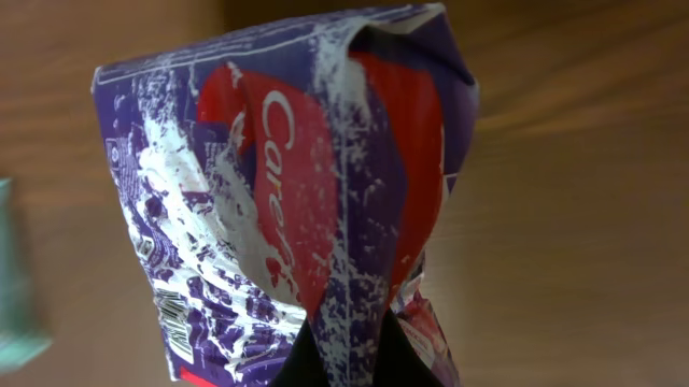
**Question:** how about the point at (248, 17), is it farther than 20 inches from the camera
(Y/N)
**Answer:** N.

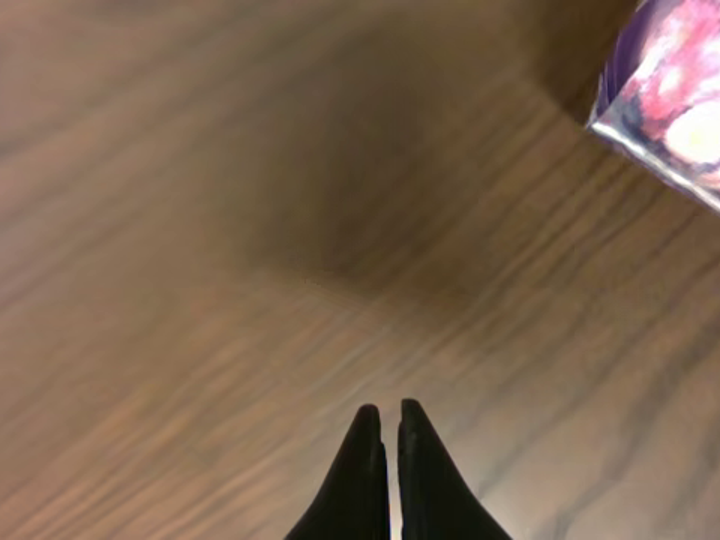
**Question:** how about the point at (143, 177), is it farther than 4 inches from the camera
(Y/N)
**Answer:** Y.

